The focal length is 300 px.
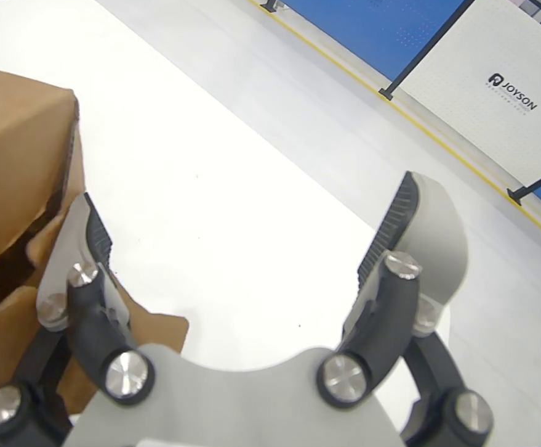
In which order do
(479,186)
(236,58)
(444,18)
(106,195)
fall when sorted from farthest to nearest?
1. (479,186)
2. (444,18)
3. (236,58)
4. (106,195)

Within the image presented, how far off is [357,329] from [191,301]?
30.5 cm

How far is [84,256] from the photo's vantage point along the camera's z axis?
0.086 m

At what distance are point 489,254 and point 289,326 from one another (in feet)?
7.343

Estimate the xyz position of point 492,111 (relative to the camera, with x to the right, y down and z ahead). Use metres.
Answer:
(1.768, -0.883, 2.395)

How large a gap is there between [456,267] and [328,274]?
39.6 cm

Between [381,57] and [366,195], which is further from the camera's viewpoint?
[381,57]

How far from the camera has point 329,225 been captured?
1.769ft

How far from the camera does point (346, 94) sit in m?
2.494

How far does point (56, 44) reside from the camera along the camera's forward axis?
0.434 meters

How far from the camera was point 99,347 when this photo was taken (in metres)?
0.068

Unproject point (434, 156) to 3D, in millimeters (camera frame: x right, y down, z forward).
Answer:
(1379, -557, 2565)

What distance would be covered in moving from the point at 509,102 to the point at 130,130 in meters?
2.873

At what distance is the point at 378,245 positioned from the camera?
4.17 inches

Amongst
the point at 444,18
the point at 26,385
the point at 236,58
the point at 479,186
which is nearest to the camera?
the point at 26,385

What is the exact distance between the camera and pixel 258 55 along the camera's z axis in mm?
2228

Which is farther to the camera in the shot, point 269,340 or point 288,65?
point 288,65

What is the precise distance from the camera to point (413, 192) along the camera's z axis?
97 mm

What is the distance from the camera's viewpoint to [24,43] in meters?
0.398

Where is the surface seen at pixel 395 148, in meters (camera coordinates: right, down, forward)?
(0.985, -0.585, 2.358)

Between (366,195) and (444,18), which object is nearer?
(366,195)

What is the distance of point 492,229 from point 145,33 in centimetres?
282.0

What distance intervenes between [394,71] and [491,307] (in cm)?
203.8
